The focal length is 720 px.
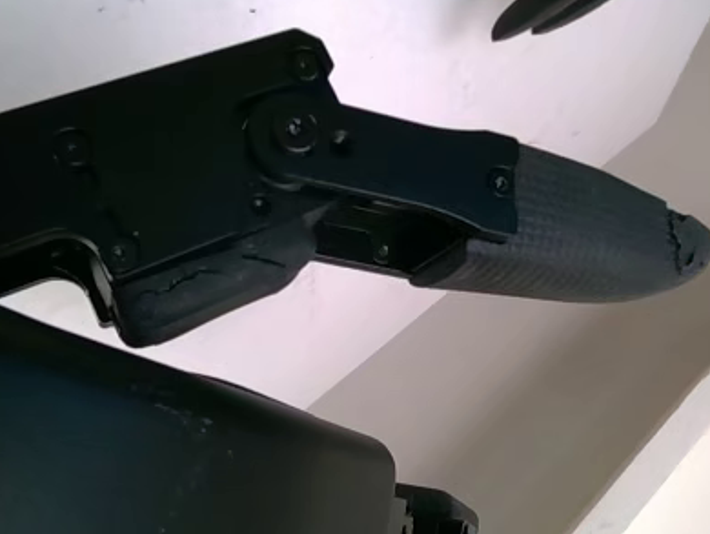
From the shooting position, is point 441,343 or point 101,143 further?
point 441,343

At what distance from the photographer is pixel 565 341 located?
36.09 inches

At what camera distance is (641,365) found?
3.017 ft

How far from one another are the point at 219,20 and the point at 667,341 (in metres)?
0.806

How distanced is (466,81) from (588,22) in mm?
160

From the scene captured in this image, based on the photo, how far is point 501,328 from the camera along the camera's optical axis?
891mm

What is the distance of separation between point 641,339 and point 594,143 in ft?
0.895

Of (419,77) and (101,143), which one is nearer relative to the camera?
(101,143)

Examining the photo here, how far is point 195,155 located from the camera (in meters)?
0.084

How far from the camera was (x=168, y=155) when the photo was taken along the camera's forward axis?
82 mm

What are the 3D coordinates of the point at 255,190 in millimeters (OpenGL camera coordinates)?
(-12, 9, -86)

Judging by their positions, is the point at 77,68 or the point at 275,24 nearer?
the point at 77,68

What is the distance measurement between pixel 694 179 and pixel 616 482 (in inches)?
18.21

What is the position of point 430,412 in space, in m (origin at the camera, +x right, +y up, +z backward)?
(0.089, -0.173, -0.853)

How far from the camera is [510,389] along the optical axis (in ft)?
2.946

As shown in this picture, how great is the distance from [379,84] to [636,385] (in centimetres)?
65.1

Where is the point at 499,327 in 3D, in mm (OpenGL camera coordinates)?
(178, -74, -889)

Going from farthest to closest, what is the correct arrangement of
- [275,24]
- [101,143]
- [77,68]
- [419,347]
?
[419,347]
[275,24]
[77,68]
[101,143]

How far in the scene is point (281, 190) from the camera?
0.088m

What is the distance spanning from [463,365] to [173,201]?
0.809 metres

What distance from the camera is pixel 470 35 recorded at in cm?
46.1

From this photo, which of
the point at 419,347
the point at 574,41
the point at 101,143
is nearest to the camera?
the point at 101,143

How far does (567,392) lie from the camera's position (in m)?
0.902
